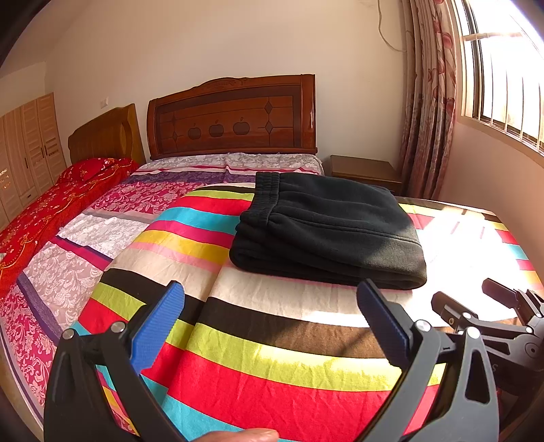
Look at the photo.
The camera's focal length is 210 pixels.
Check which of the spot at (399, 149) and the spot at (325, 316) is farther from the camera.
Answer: the spot at (399, 149)
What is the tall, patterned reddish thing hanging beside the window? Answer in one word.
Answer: Curtain
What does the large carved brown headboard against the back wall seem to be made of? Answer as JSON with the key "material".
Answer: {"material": "wood"}
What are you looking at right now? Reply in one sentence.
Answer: I see a sunlit bedroom with a folded dark cloth on a colourful striped bedspread, with carved headboards behind it, a window on the right, and gripper fingers in the foreground.
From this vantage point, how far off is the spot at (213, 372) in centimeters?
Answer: 19.5 cm
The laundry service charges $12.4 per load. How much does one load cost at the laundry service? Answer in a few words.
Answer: $12.4 per load
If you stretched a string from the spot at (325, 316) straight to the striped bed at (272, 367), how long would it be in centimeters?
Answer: 9.8 cm
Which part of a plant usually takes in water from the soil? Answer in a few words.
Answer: The roots
